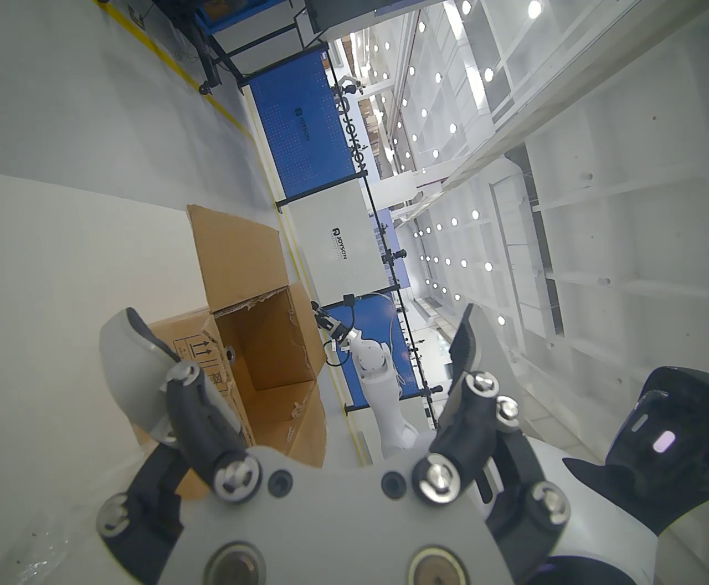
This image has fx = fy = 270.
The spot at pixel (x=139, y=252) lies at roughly 40.8 centimeters from the camera.
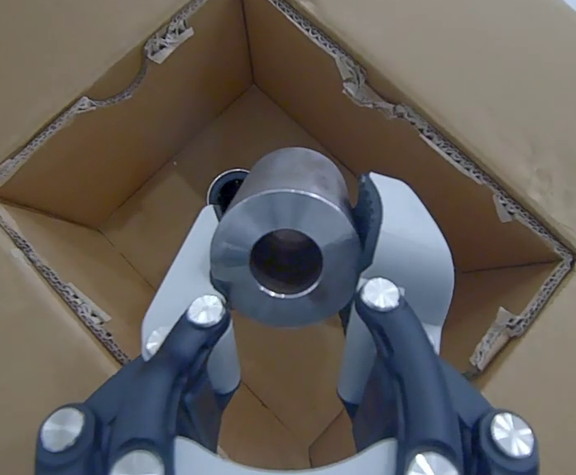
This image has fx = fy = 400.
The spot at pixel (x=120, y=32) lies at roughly 24.6 centimeters from the camera.
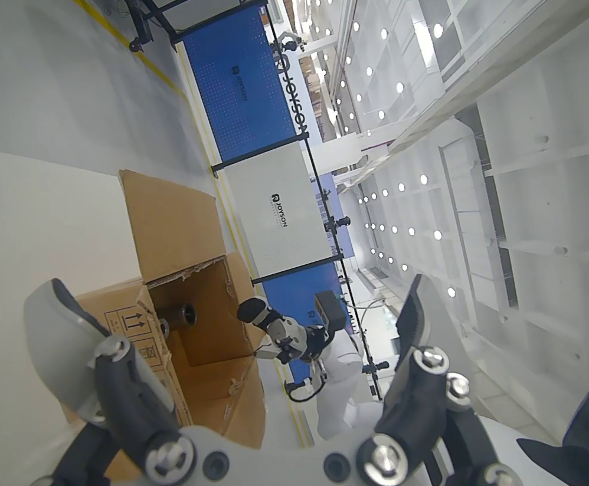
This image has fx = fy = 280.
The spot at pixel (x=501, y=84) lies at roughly 462.8 centimeters from the camera.
